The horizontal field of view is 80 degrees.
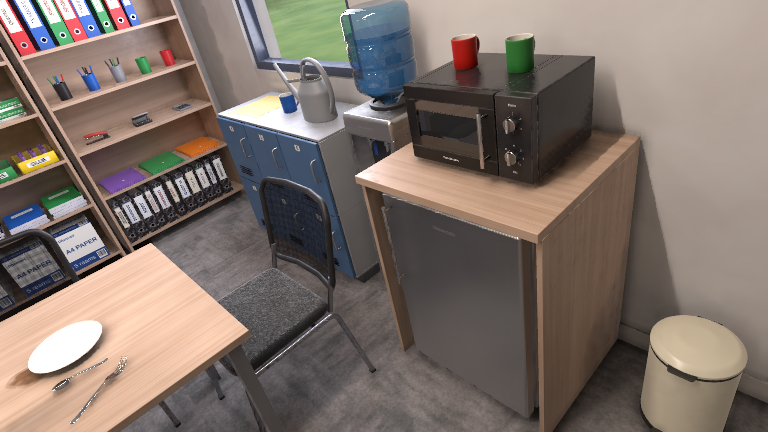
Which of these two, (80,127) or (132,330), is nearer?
(132,330)

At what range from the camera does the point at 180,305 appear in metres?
1.43

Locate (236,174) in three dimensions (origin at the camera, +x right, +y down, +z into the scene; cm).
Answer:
(-119.4, -33.6, 370.4)

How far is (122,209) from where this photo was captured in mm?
3156

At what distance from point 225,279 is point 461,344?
5.509 feet

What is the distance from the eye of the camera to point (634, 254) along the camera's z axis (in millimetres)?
1672

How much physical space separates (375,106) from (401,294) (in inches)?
31.33

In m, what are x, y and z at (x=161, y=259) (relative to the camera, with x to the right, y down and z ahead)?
(-0.822, 0.161, 1.690)

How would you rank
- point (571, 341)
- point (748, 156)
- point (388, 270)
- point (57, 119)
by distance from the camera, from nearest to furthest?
point (748, 156) < point (571, 341) < point (388, 270) < point (57, 119)

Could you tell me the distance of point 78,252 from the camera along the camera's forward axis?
301.5 centimetres

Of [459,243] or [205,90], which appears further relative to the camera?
[205,90]

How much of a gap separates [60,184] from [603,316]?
3.38 meters

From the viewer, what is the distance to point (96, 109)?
10.314 ft

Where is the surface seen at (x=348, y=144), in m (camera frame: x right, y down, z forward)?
(-0.170, -0.342, 2.187)

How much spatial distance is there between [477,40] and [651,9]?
0.49 meters

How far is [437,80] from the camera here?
1435 mm

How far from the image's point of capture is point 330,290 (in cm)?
171.7

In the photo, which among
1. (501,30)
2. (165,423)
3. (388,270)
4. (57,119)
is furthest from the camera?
(57,119)

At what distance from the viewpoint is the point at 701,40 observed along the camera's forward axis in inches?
47.73

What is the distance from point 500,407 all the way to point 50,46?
305.4 centimetres

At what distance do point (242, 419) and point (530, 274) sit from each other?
1360 mm

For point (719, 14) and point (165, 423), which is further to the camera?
point (165, 423)

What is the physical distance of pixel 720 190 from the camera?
135.9 cm
